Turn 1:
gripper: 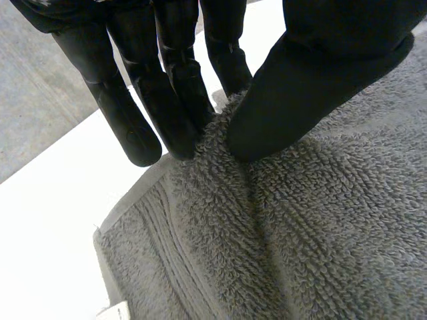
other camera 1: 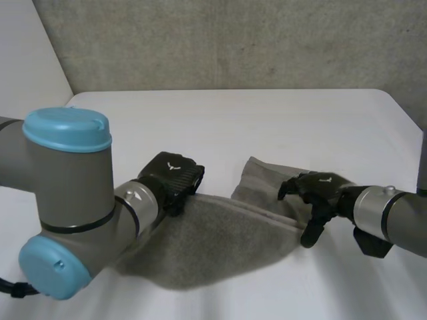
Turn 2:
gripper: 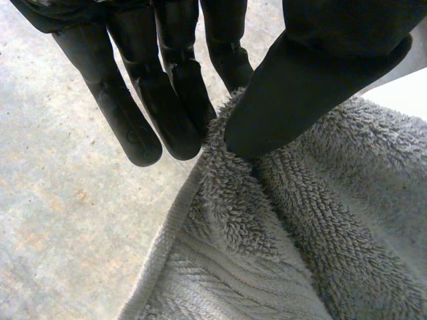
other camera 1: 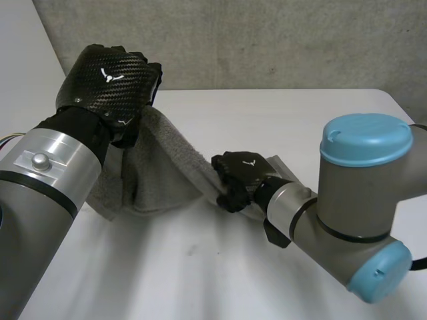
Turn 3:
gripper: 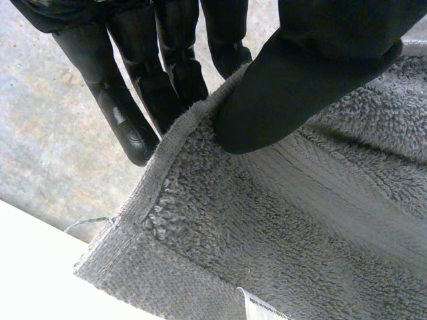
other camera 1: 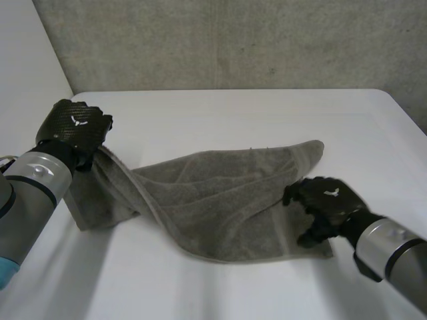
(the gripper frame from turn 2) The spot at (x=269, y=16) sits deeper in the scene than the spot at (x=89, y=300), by 21.8 cm.
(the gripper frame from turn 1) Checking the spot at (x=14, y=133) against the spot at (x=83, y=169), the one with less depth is the spot at (x=83, y=169).
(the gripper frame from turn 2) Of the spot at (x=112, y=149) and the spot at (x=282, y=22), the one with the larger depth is the spot at (x=282, y=22).
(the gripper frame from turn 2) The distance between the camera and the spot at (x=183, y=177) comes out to 74.1 cm.
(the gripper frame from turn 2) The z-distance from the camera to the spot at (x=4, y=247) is 60.6 cm.
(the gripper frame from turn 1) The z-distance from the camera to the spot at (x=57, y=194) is 44.0 cm.
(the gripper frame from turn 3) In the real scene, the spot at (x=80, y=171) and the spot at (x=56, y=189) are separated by 7.1 cm, point to point.
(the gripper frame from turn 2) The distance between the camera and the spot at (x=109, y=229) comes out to 67.4 cm.
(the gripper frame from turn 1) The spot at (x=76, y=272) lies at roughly 30.3 cm from the camera.
